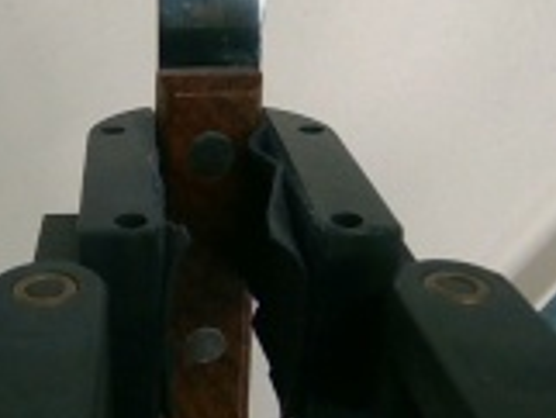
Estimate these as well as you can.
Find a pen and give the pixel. No pen in view, so I can't say.
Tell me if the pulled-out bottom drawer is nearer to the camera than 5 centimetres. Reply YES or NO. The camera can't see the pulled-out bottom drawer from here.
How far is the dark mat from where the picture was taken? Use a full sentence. I can't tell, because I don't see any dark mat.
Give me the range from the camera to the brown wooden handle. Use a full sentence. The camera sees the brown wooden handle at a depth of 10.3 centimetres.
